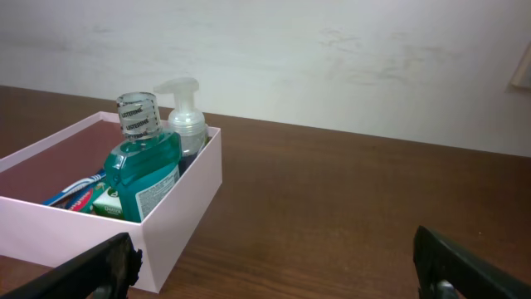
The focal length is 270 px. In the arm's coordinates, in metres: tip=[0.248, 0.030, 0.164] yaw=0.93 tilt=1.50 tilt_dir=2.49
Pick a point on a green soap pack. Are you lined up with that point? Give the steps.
Green soap pack: pixel (105, 204)
Where the gripper would land, going straight down: below the image
Gap right in the image ~ -0.183 m
Gap up in the image ~ 0.187 m
Image right, in the arm's axes = (cos(yaw), sin(yaw)) = (cos(0.93), sin(0.93)) = (0.598, 0.802)
Image up, in the arm's axes = (-sin(yaw), cos(yaw)) = (-0.802, 0.598)
Move = gap right * image right + gap up * image up = -0.183 * (0.598, 0.802) + 0.187 * (-0.802, 0.598) = (-0.259, -0.035) m
Target = tip + move = (0.248, 0.030) + (-0.259, -0.035) = (-0.011, -0.005) m
Distance to move = sqrt((-0.259)**2 + (-0.035)**2) = 0.261 m
Lined up (within 0.02 m)? 0.261 >= 0.02, so no
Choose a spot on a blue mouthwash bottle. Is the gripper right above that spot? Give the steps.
Blue mouthwash bottle: pixel (141, 166)
Where the gripper would land, going straight down: below the image
Gap right in the image ~ -0.103 m
Gap up in the image ~ 0.131 m
Image right, in the arm's axes = (cos(yaw), sin(yaw)) = (cos(0.93), sin(0.93)) = (0.598, 0.802)
Image up, in the arm's axes = (-sin(yaw), cos(yaw)) = (-0.802, 0.598)
Move = gap right * image right + gap up * image up = -0.103 * (0.598, 0.802) + 0.131 * (-0.802, 0.598) = (-0.167, -0.004) m
Target = tip + move = (0.248, 0.030) + (-0.167, -0.004) = (0.081, 0.026) m
Distance to move = sqrt((-0.167)**2 + (-0.004)**2) = 0.167 m
Lined up (within 0.02 m)? 0.167 >= 0.02, so no
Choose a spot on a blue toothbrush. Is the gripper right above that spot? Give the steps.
Blue toothbrush: pixel (84, 182)
Where the gripper would land, going straight down: below the image
Gap right in the image ~ -0.234 m
Gap up in the image ~ 0.228 m
Image right, in the arm's axes = (cos(yaw), sin(yaw)) = (cos(0.93), sin(0.93)) = (0.598, 0.802)
Image up, in the arm's axes = (-sin(yaw), cos(yaw)) = (-0.802, 0.598)
Move = gap right * image right + gap up * image up = -0.234 * (0.598, 0.802) + 0.228 * (-0.802, 0.598) = (-0.323, -0.051) m
Target = tip + move = (0.248, 0.030) + (-0.323, -0.051) = (-0.075, -0.021) m
Distance to move = sqrt((-0.323)**2 + (-0.051)**2) = 0.327 m
Lined up (within 0.02 m)? 0.327 >= 0.02, so no
